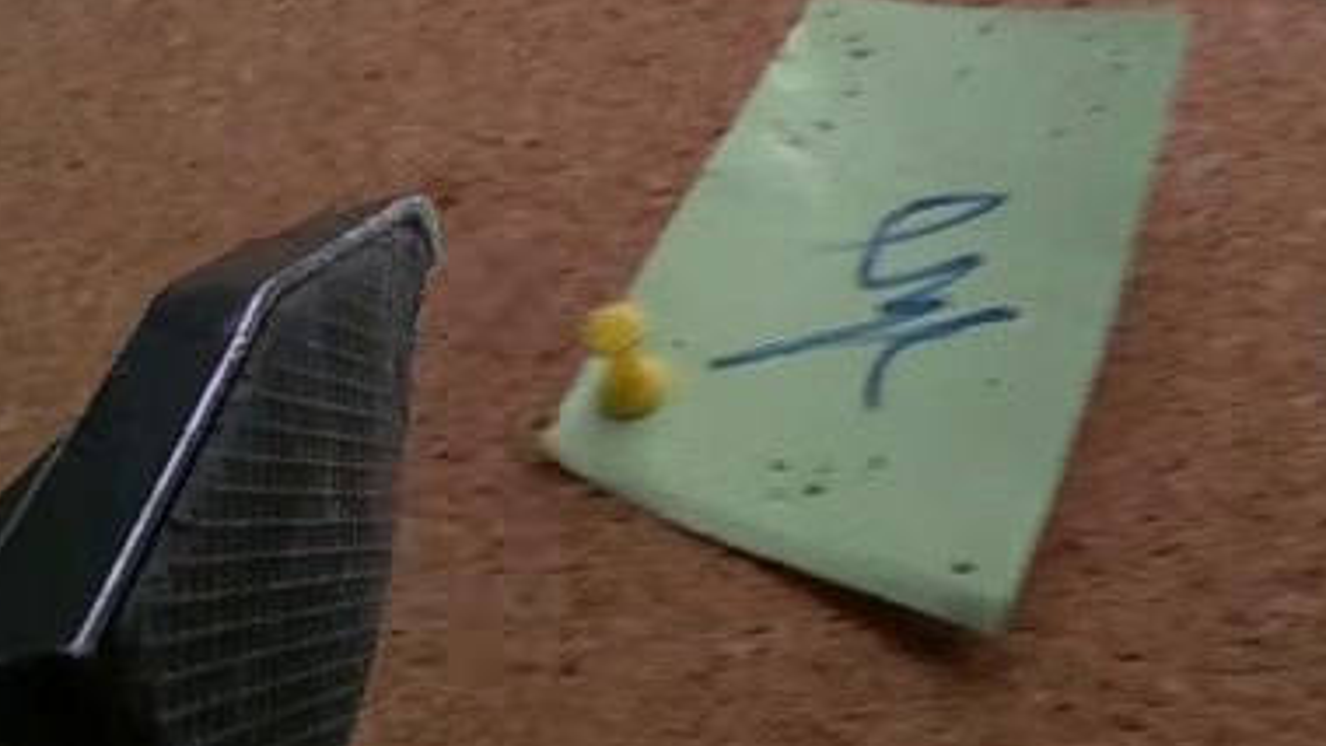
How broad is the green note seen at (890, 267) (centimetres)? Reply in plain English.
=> A gripper closing on the green note seen at (890, 267) needs an opening of about 5.2 centimetres.
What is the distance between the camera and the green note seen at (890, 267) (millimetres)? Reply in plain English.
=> The camera is separated from the green note seen at (890, 267) by 161 millimetres.
